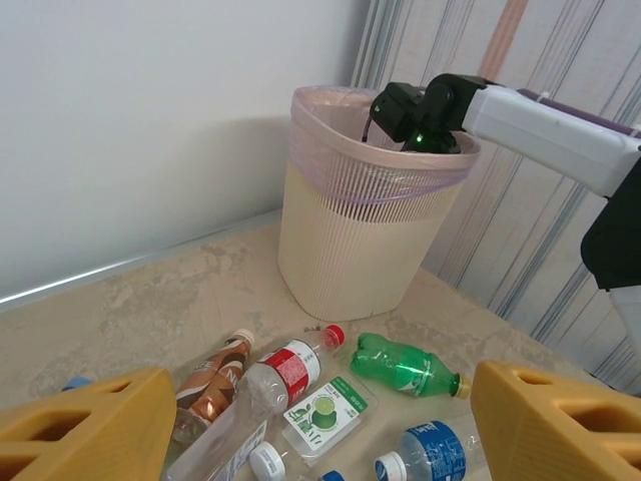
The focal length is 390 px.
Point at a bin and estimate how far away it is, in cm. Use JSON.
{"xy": [366, 205], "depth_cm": 49.0}
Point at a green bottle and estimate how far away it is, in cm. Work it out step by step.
Location: (411, 370)
Endpoints: (405, 391), (419, 348)
Span in pixels = √((419 − 405)² + (391 − 348)²) = 45 px
Real span ≈ 5.9 cm
Depth = focal length × real span / span in pixels = 390 × 5.9 / 45 = 51.1 cm
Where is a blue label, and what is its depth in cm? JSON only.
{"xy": [442, 445], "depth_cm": 41.4}
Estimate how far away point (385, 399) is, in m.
0.521
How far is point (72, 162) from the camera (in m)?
0.584
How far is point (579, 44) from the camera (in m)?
0.597
